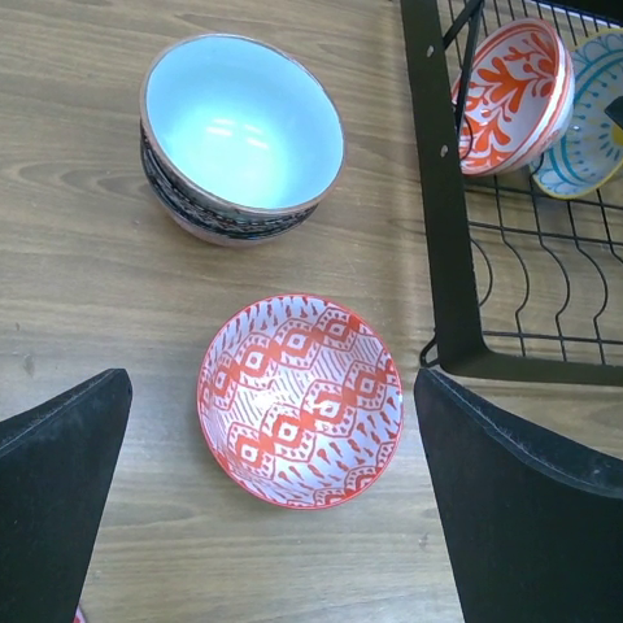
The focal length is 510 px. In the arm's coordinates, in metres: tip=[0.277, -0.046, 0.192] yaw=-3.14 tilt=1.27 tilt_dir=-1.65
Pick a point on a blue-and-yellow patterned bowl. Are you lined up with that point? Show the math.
Blue-and-yellow patterned bowl: pixel (614, 64)
Going straight down, the gripper lands at: (216, 442)
Error right in the picture: about 0.276 m
Error up in the picture: about 0.283 m
Picture right, in the arm's axes = (cos(yaw), sin(yaw)) = (cos(-3.14), sin(-3.14)) = (-1.000, -0.002)
Picture up, in the arm's axes = (-sin(yaw), cos(yaw)) = (0.002, -1.000)
Move = error right * picture right + error up * picture up = 0.276 * (-1.000, -0.002) + 0.283 * (0.002, -1.000) = (-0.275, -0.284) m
Target = tip + move = (0.277, -0.046) + (-0.275, -0.284) = (0.002, -0.330) m
Length of the move = sqrt((-0.275)^2 + (-0.284)^2) = 0.395 m
Lined up (within 0.02 m)? 0.395 >= 0.02, so no
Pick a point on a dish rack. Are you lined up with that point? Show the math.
Dish rack: pixel (579, 291)
Going straight down, the gripper lands at: (216, 442)
Error right in the picture: about 0.305 m
Error up in the picture: about 0.144 m
Picture right, in the arm's axes = (cos(yaw), sin(yaw)) = (cos(-3.14), sin(-3.14)) = (-1.000, -0.002)
Picture up, in the arm's axes = (-sin(yaw), cos(yaw)) = (0.002, -1.000)
Move = error right * picture right + error up * picture up = 0.305 * (-1.000, -0.002) + 0.144 * (0.002, -1.000) = (-0.305, -0.145) m
Target = tip + move = (0.277, -0.046) + (-0.305, -0.145) = (-0.028, -0.191) m
Length of the move = sqrt((-0.305)^2 + (-0.145)^2) = 0.338 m
Lined up (within 0.02 m)? 0.338 >= 0.02, so no
